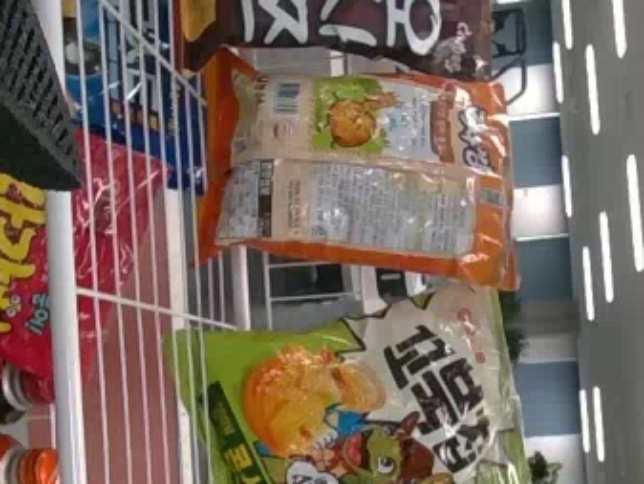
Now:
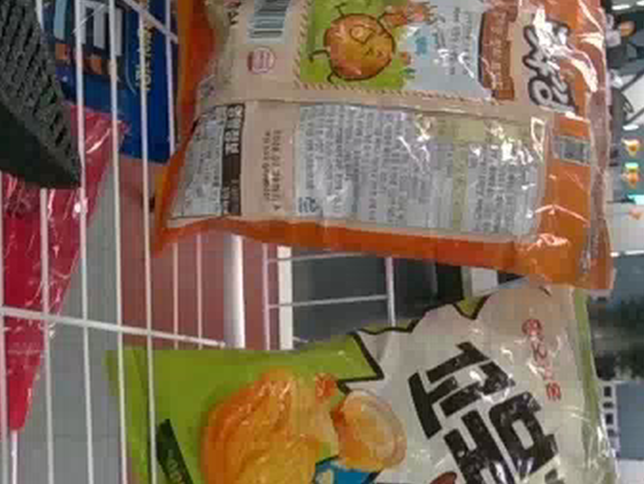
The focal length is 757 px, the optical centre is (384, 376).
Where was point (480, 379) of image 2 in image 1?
[432, 349]
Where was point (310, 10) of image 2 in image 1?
[315, 95]
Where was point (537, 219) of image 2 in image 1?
[470, 243]
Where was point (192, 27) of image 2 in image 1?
[219, 97]
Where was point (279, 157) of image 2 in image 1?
[299, 199]
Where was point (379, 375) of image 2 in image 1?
[363, 348]
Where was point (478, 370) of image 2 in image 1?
[430, 343]
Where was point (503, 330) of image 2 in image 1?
[445, 316]
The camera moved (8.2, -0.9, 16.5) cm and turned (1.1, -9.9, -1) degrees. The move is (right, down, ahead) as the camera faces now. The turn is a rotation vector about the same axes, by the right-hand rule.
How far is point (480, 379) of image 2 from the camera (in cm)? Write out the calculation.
In image 1: (432, 349)
Lens distortion: small
Without the rotation = (432, 349) rotated by (-1.1, 9.9, 1) degrees = (566, 365)
Disparity in x = 566 - 480 = 86 px
Pixels from centre = 566 - 384 = 182 px
Depth = (focal length × move right - pixels from centre × move ahead) / disparity = (757 × 8.2 - 182 × 16.5) / 86 = (6207.4 - 3003) / 86 = 3204.4 / 86 = 37.3 cm
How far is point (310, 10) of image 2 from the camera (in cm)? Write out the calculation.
In image 1: (315, 95)
Lens distortion: small
Without the rotation = (315, 95) rotated by (-1.1, 9.9, 1) degrees = (451, 111)
Disparity in x = 451 - 310 = 141 px
Pixels from centre = 451 - 384 = 67 px
Depth = (focal length × move right - pixels from centre × move ahead) / disparity = (757 × 8.2 - 67 × 16.5) / 141 = (6207.4 - 1105.5) / 141 = 5101.9 / 141 = 36.2 cm
